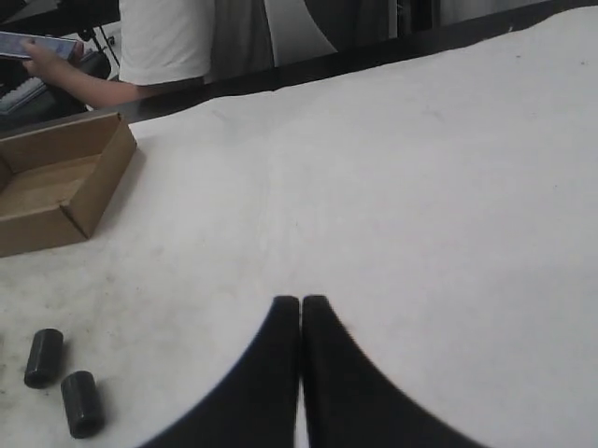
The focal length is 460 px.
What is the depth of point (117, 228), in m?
0.380
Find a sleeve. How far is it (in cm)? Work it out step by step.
Location: (166, 35)
Endpoints: (122, 42), (211, 42)
Size in pixels = 211 - 122 = 89 px
Real size ≈ 11.4 cm
Distance from the camera = focal length × real size / size in pixels = 460 × 11.4 / 89 = 58.9 cm
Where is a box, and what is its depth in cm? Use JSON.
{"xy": [61, 170], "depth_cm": 47.7}
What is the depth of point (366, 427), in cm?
6.4
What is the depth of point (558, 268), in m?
0.254
